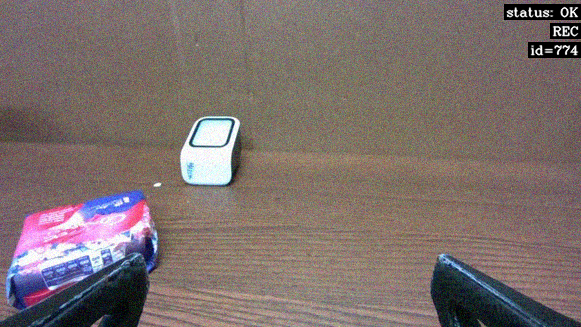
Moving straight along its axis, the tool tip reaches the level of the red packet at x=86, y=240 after 0.168 m.
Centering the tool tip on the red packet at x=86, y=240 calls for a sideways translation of 0.209 m left.
